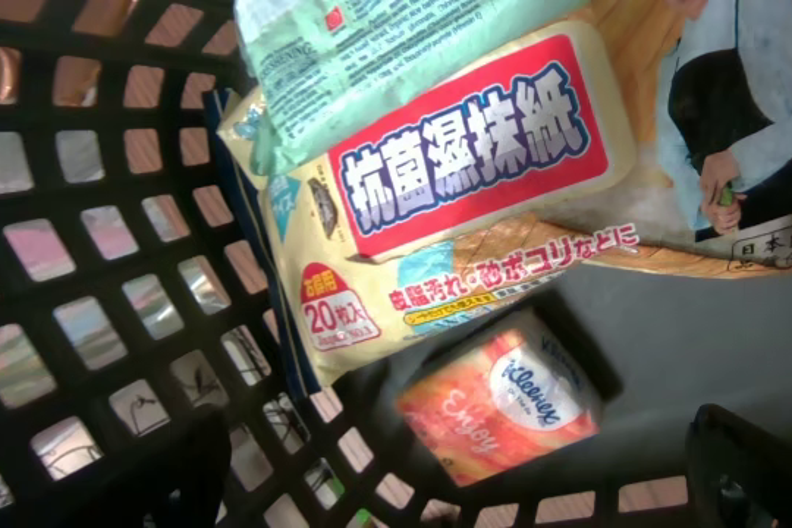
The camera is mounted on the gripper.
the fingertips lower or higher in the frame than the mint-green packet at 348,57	lower
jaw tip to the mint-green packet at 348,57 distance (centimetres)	10.0
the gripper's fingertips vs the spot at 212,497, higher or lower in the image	higher
